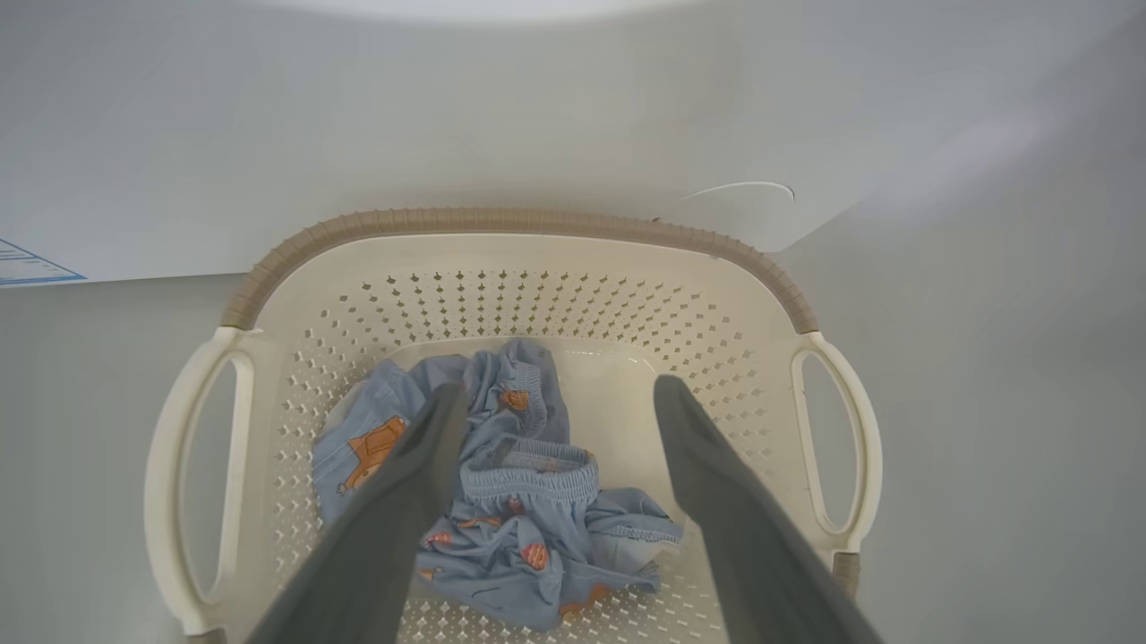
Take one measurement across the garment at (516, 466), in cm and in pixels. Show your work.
Actual size ≈ 15.2 cm
Opposite edges: (438, 592), (560, 398)
Size in the image = √((560 - 438)² + (592 - 398)²) = 229 px
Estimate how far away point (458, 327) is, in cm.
33.2
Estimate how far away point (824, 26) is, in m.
0.157
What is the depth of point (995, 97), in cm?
20.9
